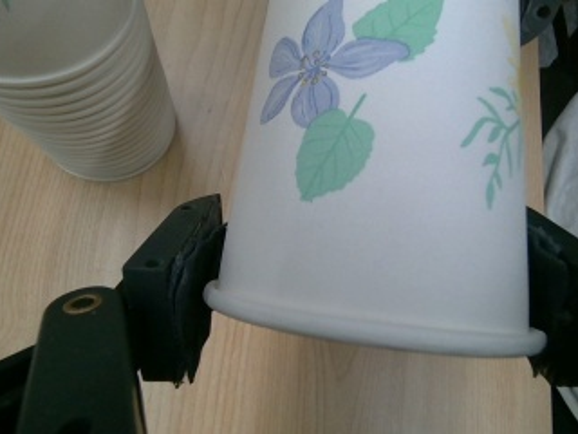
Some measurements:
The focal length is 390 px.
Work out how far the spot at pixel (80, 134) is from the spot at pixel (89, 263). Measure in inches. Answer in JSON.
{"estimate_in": 2.9}
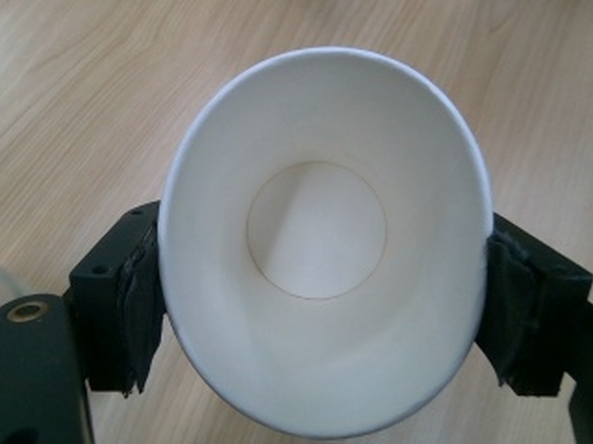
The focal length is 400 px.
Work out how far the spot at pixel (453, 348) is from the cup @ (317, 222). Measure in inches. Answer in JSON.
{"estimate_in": 2.2}
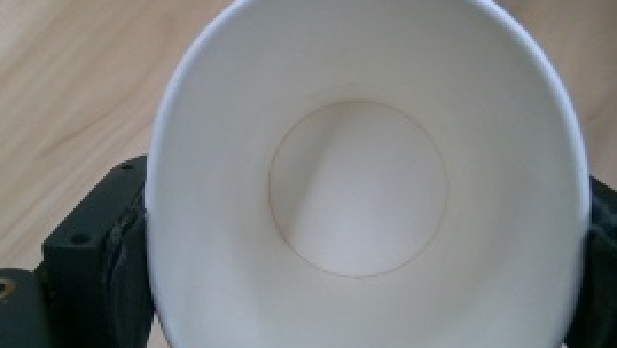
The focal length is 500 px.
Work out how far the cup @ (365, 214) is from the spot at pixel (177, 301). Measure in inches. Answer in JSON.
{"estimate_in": 2.4}
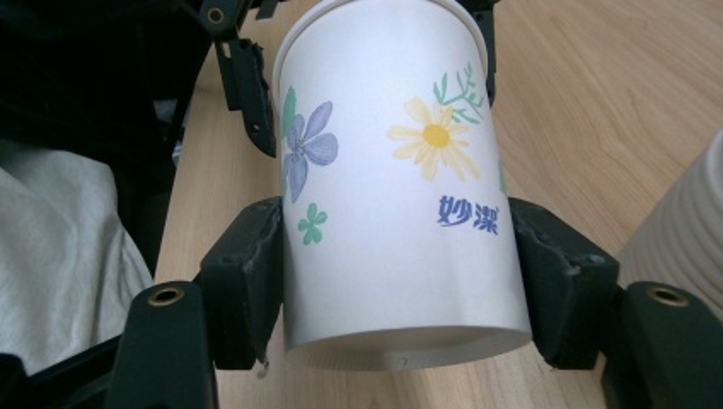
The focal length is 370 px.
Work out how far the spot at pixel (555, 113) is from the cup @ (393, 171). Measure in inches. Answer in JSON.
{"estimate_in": 9.7}
